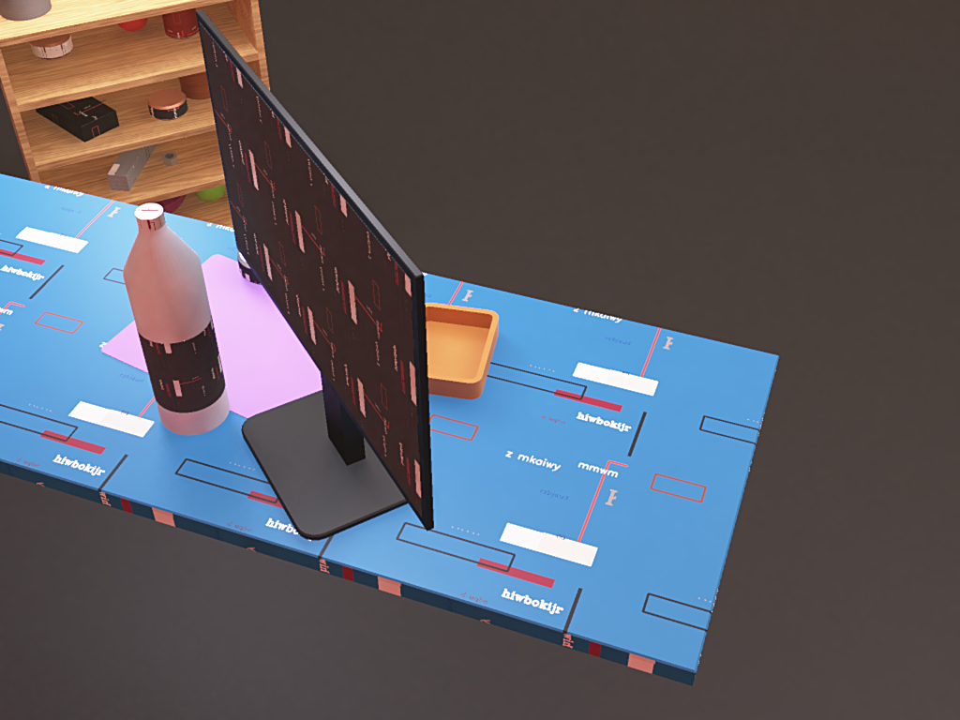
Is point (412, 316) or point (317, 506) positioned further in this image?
point (317, 506)

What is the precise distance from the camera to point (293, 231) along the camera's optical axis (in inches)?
48.75

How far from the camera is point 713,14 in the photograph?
12.978 feet

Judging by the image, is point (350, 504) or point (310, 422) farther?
point (310, 422)

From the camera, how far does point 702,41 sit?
381.9cm

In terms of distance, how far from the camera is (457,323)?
162.8 centimetres

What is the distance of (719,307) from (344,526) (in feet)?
5.569

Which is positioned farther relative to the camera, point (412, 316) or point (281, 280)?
point (281, 280)

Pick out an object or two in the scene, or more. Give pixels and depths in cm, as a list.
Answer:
- monitor (330,312): 122.0 cm

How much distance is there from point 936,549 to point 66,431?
5.480 ft

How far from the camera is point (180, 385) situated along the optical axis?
141.9 centimetres

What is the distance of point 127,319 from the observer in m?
1.640

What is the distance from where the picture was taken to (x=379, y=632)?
218.3 cm

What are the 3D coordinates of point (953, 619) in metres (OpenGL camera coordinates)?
(0.884, -0.483, -2.206)

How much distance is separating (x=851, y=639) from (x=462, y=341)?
105.6 cm

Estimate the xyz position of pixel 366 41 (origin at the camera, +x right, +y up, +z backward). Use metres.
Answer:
(-0.367, 1.027, -3.815)

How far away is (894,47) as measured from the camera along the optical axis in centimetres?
379.5

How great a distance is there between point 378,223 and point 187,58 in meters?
1.703
